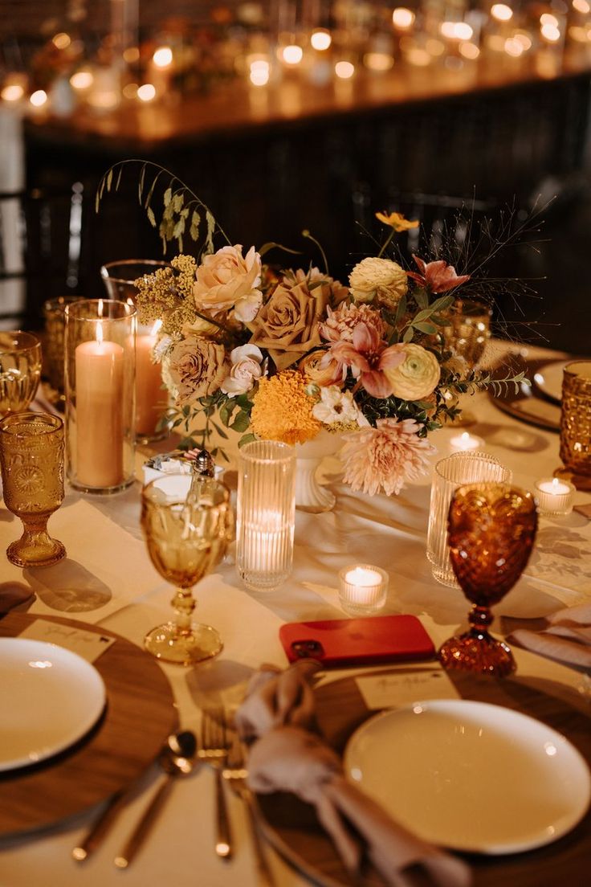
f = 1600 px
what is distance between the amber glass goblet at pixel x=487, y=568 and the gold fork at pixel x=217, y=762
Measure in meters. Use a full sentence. As the crow flies, the amber glass goblet at pixel x=487, y=568 to the gold fork at pixel x=217, y=762 is 0.300 m.
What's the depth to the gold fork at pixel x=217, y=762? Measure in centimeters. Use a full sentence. The estimated depth of the gold fork at pixel x=217, y=762 from the camera is 131.5 cm.
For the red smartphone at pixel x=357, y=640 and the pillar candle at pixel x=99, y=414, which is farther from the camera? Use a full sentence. Comparing how far the red smartphone at pixel x=357, y=640 and the pillar candle at pixel x=99, y=414 are from the camera, the farther is the pillar candle.
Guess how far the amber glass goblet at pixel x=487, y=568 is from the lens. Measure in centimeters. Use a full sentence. The z-distance from the camera to the amber glass goblet at pixel x=487, y=568 is 142.5 cm.
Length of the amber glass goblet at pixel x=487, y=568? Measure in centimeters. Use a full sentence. The physical length of the amber glass goblet at pixel x=487, y=568 comes to roughly 17.0 cm.
